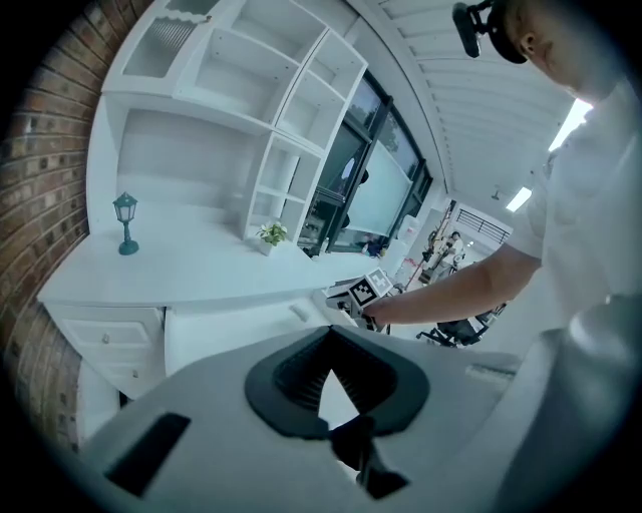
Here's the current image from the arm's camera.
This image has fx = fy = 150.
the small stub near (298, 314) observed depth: 57.6 cm
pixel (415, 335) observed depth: 164.0 cm
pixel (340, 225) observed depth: 190.8 cm
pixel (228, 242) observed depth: 60.1 cm
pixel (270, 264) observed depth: 59.6 cm
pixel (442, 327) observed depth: 133.5 cm
